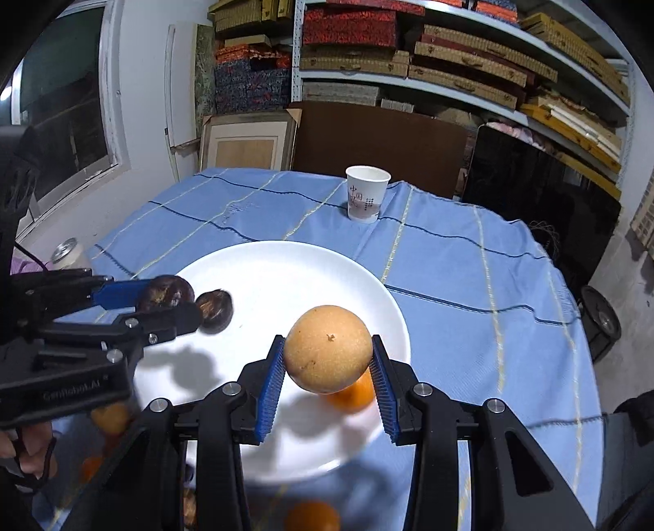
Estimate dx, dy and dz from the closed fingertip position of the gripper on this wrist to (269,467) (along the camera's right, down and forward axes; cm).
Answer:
(-4.2, 9.4, 0.5)

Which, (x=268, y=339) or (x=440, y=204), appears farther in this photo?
(x=440, y=204)

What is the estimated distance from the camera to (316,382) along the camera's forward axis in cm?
9.4

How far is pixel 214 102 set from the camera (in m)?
1.218

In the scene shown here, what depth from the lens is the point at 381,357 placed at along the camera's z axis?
9.7 centimetres

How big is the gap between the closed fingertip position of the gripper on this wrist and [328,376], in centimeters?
3.7

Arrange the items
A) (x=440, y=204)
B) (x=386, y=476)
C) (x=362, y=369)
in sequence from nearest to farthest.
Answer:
(x=362, y=369) < (x=386, y=476) < (x=440, y=204)

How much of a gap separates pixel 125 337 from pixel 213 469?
0.070 metres

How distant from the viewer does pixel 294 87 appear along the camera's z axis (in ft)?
3.372

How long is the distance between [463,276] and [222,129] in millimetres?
1457

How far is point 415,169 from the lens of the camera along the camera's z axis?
3.500 feet

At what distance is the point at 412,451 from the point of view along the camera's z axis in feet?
0.536

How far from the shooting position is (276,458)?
0.483 ft

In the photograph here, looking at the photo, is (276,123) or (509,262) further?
(276,123)

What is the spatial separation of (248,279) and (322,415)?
0.173m

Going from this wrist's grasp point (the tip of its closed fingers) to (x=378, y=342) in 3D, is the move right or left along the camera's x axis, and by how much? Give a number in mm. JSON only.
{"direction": "right", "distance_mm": 21}

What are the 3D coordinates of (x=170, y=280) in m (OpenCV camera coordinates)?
(-0.099, 0.001, 0.135)

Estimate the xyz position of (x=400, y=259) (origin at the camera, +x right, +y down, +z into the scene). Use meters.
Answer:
(0.103, -0.027, 0.349)

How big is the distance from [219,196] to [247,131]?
949 millimetres

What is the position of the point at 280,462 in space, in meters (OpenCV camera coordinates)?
(-0.034, 0.130, 0.141)

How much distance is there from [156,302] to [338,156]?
1202 millimetres

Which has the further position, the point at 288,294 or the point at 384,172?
the point at 384,172

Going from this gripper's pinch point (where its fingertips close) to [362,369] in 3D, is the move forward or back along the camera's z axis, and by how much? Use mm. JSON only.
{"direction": "back", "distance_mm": 29}

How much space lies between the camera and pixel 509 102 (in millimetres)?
702

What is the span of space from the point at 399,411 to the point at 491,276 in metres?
0.356

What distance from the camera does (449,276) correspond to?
329 mm

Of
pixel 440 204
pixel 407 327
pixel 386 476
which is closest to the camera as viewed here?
pixel 386 476
